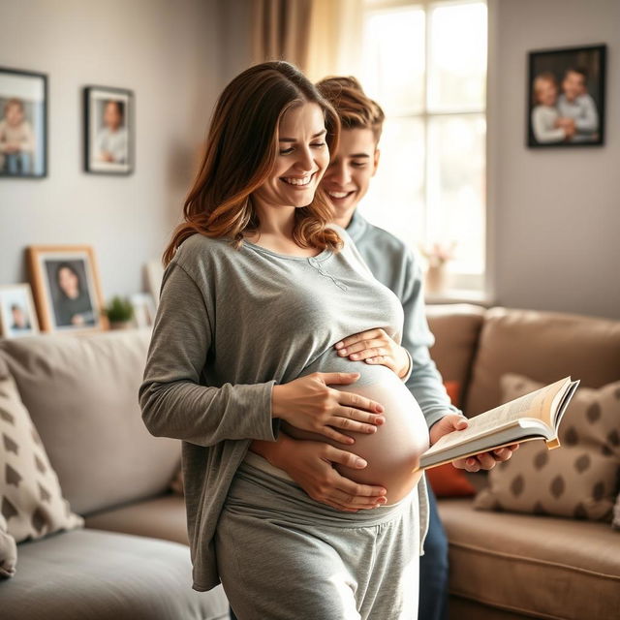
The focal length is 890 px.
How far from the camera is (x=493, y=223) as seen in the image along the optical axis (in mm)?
3951

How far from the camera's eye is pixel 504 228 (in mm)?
3928

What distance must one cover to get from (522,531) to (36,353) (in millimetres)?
1493

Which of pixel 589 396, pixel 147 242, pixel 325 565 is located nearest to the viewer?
pixel 325 565

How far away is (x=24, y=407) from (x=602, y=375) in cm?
181

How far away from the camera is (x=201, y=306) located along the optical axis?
1.36 meters

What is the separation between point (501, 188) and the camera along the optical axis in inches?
154

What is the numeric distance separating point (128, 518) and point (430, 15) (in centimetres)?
276

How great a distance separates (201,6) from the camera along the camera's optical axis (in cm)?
456

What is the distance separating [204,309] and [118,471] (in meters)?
1.46

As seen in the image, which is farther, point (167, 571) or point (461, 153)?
point (461, 153)

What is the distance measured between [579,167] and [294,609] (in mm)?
2855

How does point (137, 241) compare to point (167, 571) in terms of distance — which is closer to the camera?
point (167, 571)

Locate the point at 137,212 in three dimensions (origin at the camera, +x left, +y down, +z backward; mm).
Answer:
(826, -465, -4246)

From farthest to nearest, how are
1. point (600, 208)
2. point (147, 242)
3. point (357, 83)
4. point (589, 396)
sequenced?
point (147, 242) > point (600, 208) > point (589, 396) > point (357, 83)

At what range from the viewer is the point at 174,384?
53.1 inches

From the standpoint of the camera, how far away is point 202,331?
136 cm

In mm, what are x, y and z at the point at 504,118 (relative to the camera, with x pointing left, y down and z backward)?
(-849, -836, -3885)

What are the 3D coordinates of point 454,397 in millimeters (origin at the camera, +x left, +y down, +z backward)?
(-506, 306, -3105)

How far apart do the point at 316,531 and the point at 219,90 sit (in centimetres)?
370

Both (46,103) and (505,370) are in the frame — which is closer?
(505,370)

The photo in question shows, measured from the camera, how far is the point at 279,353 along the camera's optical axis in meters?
1.36

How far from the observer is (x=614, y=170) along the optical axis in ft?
11.9
